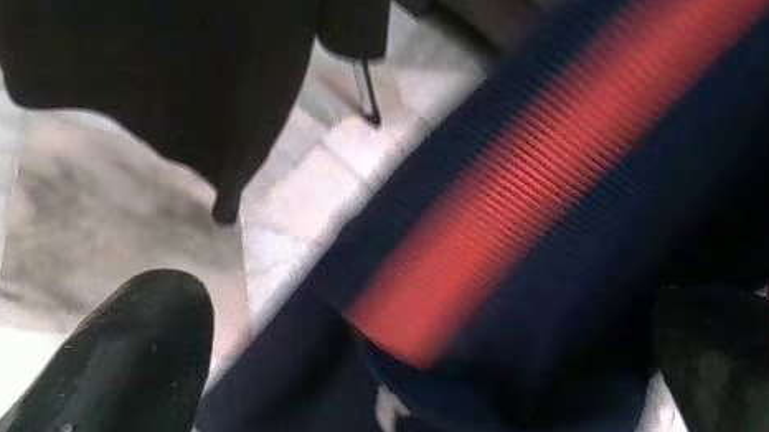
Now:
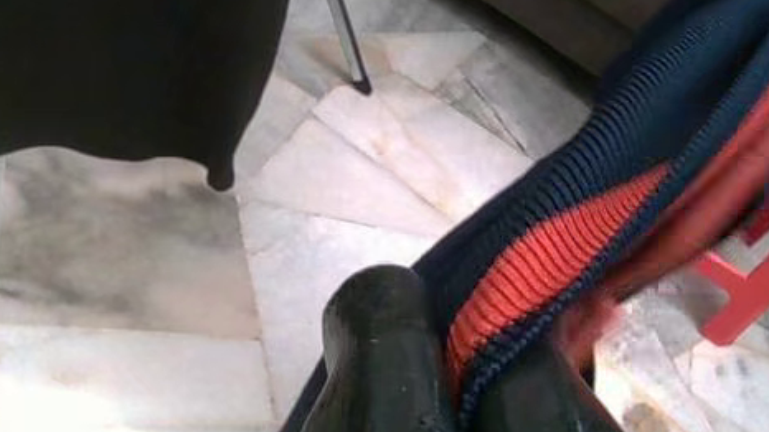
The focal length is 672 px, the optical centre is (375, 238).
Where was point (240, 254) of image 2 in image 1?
[240, 276]
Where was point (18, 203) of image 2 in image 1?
[28, 208]
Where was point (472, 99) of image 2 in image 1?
hidden
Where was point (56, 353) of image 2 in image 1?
hidden
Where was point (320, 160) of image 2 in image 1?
[325, 189]
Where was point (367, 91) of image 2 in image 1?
[376, 123]
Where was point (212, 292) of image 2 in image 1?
hidden
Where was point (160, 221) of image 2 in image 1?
[164, 237]
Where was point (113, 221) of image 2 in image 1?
[118, 233]
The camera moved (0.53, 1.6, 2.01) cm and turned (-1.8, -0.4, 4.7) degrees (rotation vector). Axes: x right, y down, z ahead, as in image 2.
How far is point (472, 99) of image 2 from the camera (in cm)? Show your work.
Match in image 1: hidden, so can't triangulate
Depth by eye ≈ 126.0 cm
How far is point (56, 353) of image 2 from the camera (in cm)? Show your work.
Match in image 1: hidden, so can't triangulate
Depth by eye ≈ 76.0 cm
